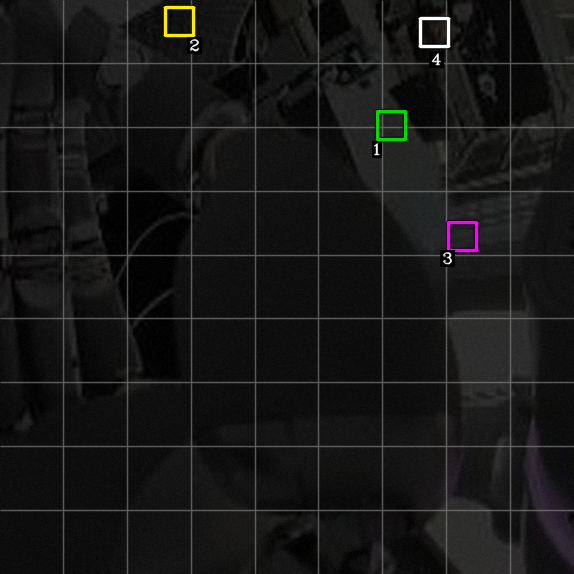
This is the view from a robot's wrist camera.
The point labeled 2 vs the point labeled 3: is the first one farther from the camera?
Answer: No.
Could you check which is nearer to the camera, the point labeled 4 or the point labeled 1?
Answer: point labeled 4
